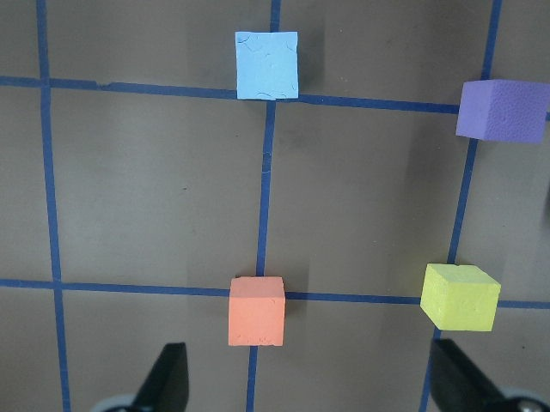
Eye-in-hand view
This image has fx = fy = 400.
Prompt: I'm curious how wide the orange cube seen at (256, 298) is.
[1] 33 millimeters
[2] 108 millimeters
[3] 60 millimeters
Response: [3] 60 millimeters

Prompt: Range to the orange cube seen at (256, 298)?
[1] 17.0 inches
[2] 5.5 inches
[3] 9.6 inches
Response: [1] 17.0 inches

